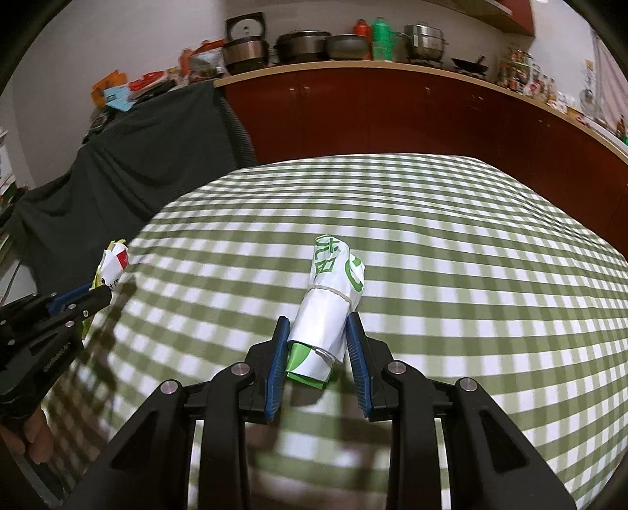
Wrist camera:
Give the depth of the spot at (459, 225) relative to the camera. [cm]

Depth: 21.6 cm.

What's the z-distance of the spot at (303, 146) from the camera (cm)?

115.2 cm from the camera.

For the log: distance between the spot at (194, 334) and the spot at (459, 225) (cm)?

Somewhere around 26.2 cm.

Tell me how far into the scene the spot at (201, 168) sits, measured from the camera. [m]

It's about 1.094 m away.

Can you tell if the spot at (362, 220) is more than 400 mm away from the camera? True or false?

False.

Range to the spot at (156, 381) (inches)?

It's 5.0 in away.

